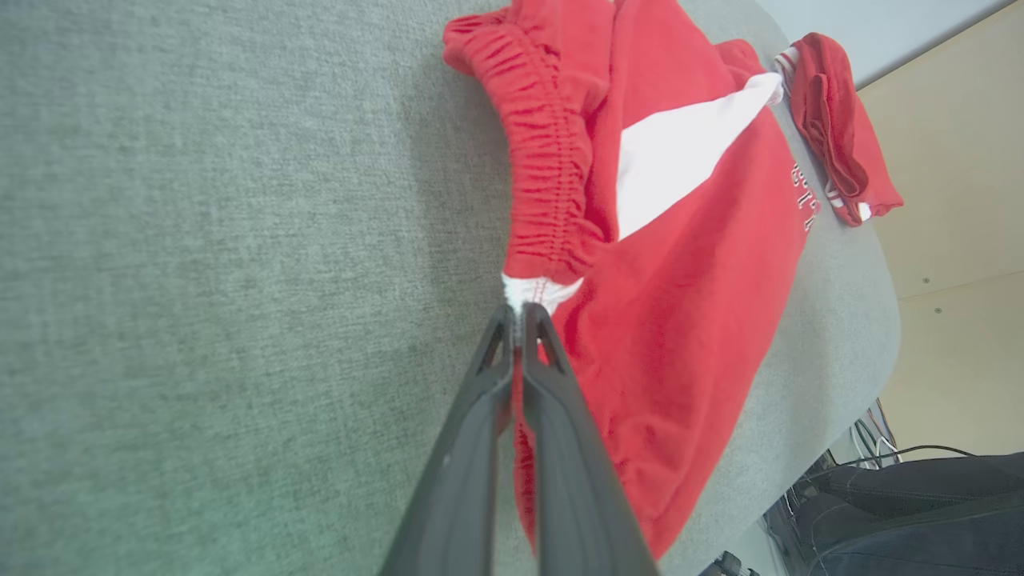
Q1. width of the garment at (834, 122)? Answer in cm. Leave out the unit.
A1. 5.5

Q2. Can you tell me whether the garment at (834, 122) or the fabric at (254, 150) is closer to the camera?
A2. fabric

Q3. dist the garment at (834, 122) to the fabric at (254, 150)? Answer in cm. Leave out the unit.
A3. 43.0

